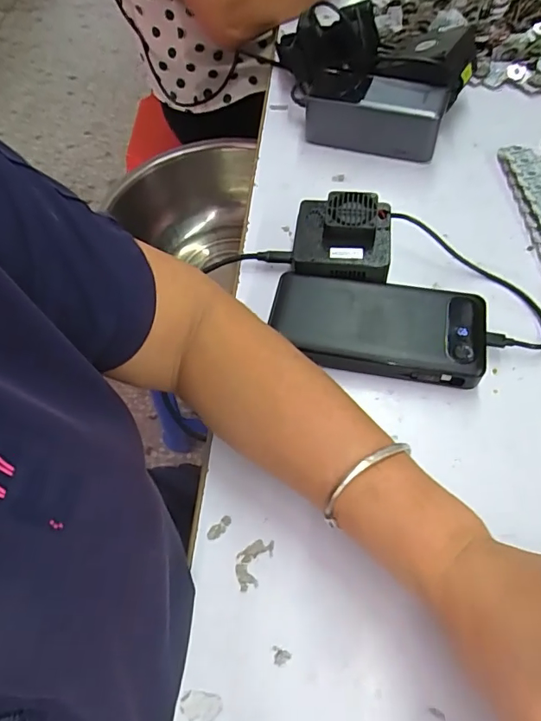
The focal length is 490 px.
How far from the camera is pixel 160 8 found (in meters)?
0.709

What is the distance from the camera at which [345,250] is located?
1.267 ft

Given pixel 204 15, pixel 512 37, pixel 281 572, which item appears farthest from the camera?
pixel 204 15

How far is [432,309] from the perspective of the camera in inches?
14.26

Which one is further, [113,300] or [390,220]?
[390,220]

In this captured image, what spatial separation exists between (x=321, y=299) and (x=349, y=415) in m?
0.128

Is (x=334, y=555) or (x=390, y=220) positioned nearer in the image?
(x=334, y=555)

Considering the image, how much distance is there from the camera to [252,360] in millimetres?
278

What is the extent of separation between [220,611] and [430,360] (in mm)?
213

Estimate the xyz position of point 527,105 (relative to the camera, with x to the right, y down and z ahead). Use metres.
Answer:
(0.282, -0.280, 0.535)

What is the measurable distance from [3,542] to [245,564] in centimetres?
16.3

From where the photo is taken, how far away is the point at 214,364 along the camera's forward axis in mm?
277

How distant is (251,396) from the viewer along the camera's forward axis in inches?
10.78

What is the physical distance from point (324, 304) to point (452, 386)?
11.1 cm

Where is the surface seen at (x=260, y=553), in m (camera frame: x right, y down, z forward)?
(-0.006, 0.120, 0.304)

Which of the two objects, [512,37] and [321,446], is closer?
[321,446]

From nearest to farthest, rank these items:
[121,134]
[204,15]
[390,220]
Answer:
[390,220], [204,15], [121,134]

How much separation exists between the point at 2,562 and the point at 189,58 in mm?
828

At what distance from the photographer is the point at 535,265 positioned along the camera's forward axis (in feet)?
1.372

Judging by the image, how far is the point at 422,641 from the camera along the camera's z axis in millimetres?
273

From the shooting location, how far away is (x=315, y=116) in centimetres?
48.5

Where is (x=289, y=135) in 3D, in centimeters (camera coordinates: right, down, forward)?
(2.0, -24.4, 52.8)

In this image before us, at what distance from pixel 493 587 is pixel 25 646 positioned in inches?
7.53
